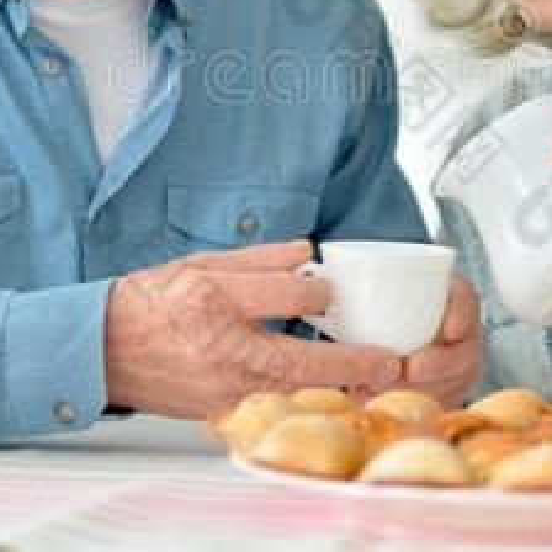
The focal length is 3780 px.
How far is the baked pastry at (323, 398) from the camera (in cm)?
211.8
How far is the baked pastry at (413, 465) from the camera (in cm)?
200.3
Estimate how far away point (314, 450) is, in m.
2.04
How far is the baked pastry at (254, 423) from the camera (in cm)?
209.5
